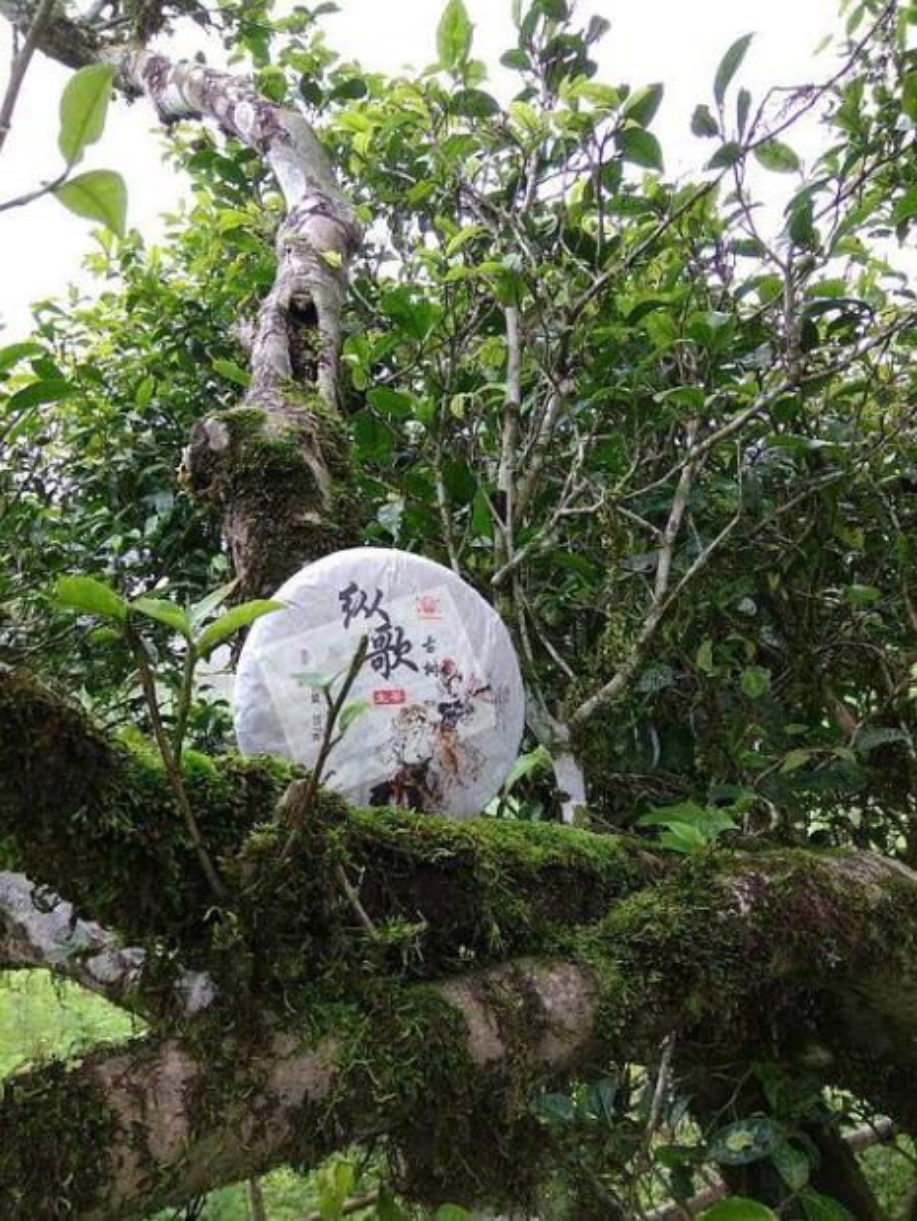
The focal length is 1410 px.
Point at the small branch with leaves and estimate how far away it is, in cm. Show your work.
Location: (194, 651)
Opposite edges: (150, 600), (225, 896)
Apparent size = sqrt((225 - 150)^2 + (896 - 600)^2) = 305 px
Physical size ≈ 16.7 cm
Distance = focal length * physical size / apparent size = 1410 * 16.7 / 305 = 77.2 cm
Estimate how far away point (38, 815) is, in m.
0.804
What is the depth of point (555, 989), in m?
0.983
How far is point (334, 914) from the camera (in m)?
0.900
